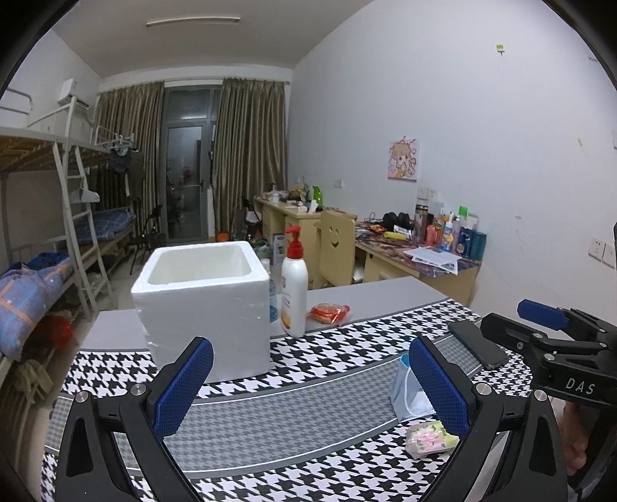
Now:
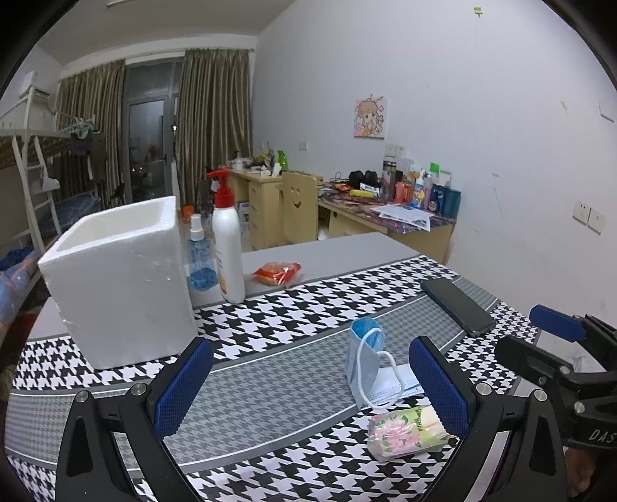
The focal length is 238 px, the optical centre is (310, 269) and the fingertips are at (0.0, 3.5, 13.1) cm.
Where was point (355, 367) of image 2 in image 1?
[401, 389]
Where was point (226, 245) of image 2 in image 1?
[296, 289]
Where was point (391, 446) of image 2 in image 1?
[424, 446]
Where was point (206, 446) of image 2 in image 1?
[282, 449]
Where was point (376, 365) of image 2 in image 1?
[416, 389]
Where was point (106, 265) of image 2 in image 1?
[206, 303]
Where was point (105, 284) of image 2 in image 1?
[202, 318]
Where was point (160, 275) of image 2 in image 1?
[252, 314]
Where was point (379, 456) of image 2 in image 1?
[414, 454]
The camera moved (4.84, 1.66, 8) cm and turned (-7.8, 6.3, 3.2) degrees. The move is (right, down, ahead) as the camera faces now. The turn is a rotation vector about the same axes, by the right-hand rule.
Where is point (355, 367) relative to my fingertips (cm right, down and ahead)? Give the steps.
In image 1: (401, 389)
Lens distortion: too large to triangulate
Depth ≈ 20.3 cm
Right of the camera ≈ 4.2 cm
Down from the camera ≈ 9.0 cm
Offset = (right, down, depth) - fingertips = (4.2, 9.0, 20.3) - (0.0, 3.5, 13.1) = (4.2, 5.5, 7.2) cm
Between the fingers? no
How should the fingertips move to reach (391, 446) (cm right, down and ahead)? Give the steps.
In image 1: (424, 446)
Lens distortion: too large to triangulate
Depth ≈ 15.2 cm
Right of the camera ≈ 6.9 cm
Down from the camera ≈ 15.1 cm
Offset = (right, down, depth) - fingertips = (6.9, 15.1, 15.2) - (0.0, 3.5, 13.1) = (6.9, 11.6, 2.1) cm
Between the fingers? no
